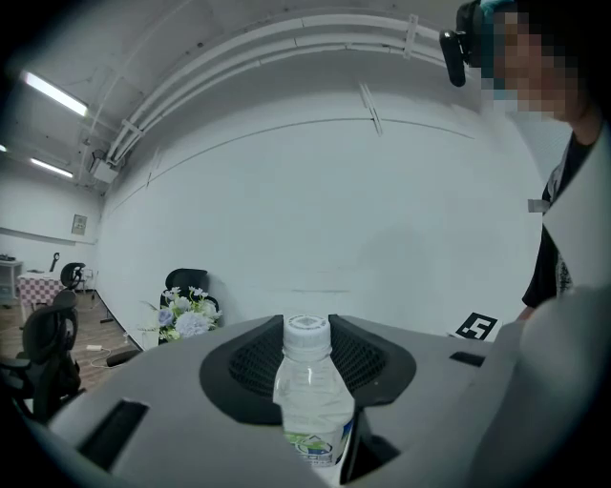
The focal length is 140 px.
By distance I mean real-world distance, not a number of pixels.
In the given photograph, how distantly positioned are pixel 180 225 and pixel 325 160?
3.847ft

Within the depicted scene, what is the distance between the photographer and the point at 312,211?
75.0 cm

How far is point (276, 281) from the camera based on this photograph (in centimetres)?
73.8

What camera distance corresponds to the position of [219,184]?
902mm

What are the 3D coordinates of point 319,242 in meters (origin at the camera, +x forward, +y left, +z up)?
(0.722, -0.069, 0.015)

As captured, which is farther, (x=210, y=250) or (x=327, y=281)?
(x=210, y=250)

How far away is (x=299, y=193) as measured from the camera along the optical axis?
77.6 centimetres

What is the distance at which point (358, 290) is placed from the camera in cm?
65.7

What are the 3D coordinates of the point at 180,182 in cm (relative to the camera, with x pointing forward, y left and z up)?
(101.3, 113.9, 57.8)

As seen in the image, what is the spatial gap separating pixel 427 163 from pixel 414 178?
0.176 m

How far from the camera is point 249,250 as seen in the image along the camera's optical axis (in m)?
0.789

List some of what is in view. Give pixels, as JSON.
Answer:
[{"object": "water bottle", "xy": [311, 401]}]

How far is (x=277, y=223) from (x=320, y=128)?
720mm

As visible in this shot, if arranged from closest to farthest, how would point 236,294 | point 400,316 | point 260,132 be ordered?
point 400,316, point 236,294, point 260,132

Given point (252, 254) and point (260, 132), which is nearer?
point (252, 254)

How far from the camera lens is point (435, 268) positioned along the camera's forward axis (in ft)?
1.967

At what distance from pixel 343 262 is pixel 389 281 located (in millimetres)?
247

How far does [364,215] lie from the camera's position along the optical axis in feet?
2.292
